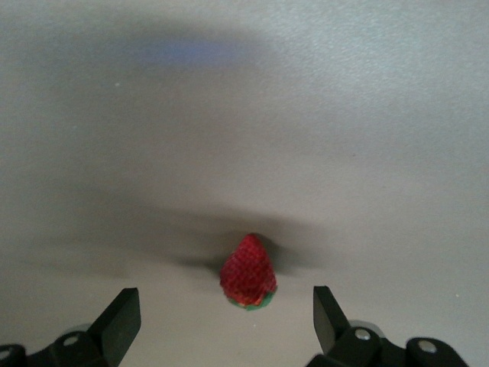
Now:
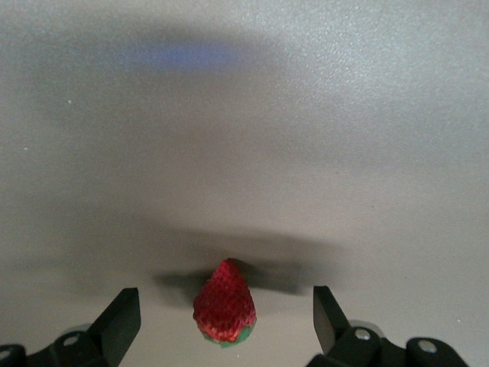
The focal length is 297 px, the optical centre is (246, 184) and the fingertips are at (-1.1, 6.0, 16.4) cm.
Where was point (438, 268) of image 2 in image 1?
[435, 255]
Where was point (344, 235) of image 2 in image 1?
[348, 221]
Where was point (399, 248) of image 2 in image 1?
[400, 235]
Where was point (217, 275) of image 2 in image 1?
[242, 247]
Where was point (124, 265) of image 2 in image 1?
[146, 247]
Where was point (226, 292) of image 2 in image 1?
[251, 261]
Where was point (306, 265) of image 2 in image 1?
[310, 249]
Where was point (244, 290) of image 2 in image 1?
[267, 260]
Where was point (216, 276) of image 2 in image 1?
[241, 248]
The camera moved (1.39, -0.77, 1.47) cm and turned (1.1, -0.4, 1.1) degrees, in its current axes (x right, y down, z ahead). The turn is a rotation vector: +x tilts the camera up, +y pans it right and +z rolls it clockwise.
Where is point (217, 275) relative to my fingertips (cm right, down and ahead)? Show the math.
In image 1: (242, 247)
Lens distortion: small
With the camera's turn undone = (242, 247) rotated by (-1.1, 0.4, -1.1) degrees = (245, 253)
Disparity in x = 245 - 217 = 28 px
Pixels from centre = 245 - 246 = -1 px
Depth = (focal length * move right - pixels from centre * move ahead) / disparity = (297 * 1.39 - (-1) * 1.47) / 28 = (412.83 - (-1.47)) / 28 = 414.3 / 28 = 14.8 cm
Right of the camera = (x - centre x) * depth / focal length = (217 - 246) * 14.8 / 297 = -1.4 cm
Down from the camera = (y - centre y) * depth / focal length = (275 - 184) * 14.8 / 297 = 4.5 cm
From the fingertips = (right, down, depth) - fingertips = (-1.4, 4.5, 14.8) - (-1.1, 6.0, 16.4) = (-0.3, -1.5, -1.6) cm
Would closing now pinch that exact spot? maybe
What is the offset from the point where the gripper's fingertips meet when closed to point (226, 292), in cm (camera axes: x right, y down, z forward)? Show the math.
In image 1: (251, 261)
Lens distortion: small
With the camera's turn undone = (251, 261) rotated by (-1.1, 0.4, -1.1) degrees = (255, 267)
Disparity in x = 255 - 226 = 29 px
Pixels from centre = 255 - 246 = 9 px
Depth = (focal length * move right - pixels from centre * move ahead) / disparity = (297 * 1.39 - 9 * 1.47) / 29 = (412.83 - 13.23) / 29 = 399.6 / 29 = 13.8 cm
Right of the camera = (x - centre x) * depth / focal length = (226 - 246) * 13.8 / 297 = -0.9 cm
Down from the camera = (y - centre y) * depth / focal length = (292 - 184) * 13.8 / 297 = 5.0 cm
From the fingertips = (right, down, depth) - fingertips = (-0.9, 5.0, 13.8) - (-1.1, 6.0, 16.4) = (0.2, -1.0, -2.6) cm
Would closing now pinch that exact spot? maybe
